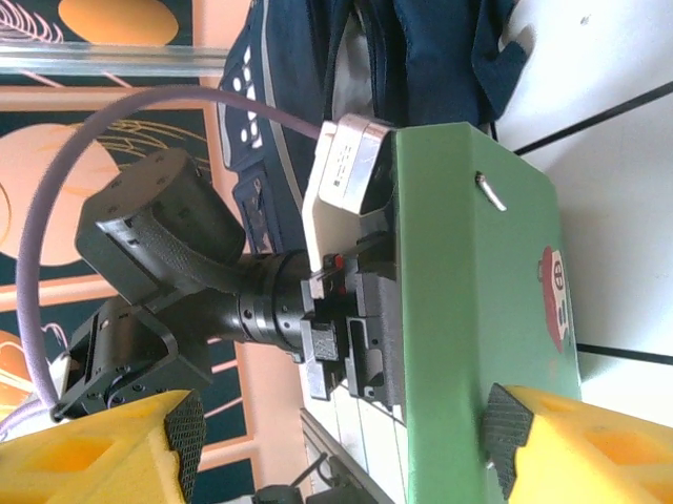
**Question:** Depth estimate for the surface at <242, 64>, please. A rough figure will do. Don't use digits.
**Answer:** four hundred sixty-three millimetres

**Question:** distance camera the surface at <390, 68>
A rough figure will do. Don't use digits.
**Answer:** two hundred twenty-one millimetres

**Question:** distance camera the surface at <260, 357>
A rough figure will do. Don't use digits.
**Answer:** eight hundred seventeen millimetres

**Question:** Tell me how far into the scene the surface at <284, 311> sits, measured from the camera. A rough figure will do. Don't use digits.
**Answer:** two hundred twenty-one millimetres

**Question:** Work out which of the surface at <262, 227> and the surface at <592, 366> is closer to the camera.
**Answer:** the surface at <592, 366>

**Question:** From this vantage point, how far off is the surface at <276, 34>? A rough figure will do. Don't use digits.
**Answer:** three hundred three millimetres

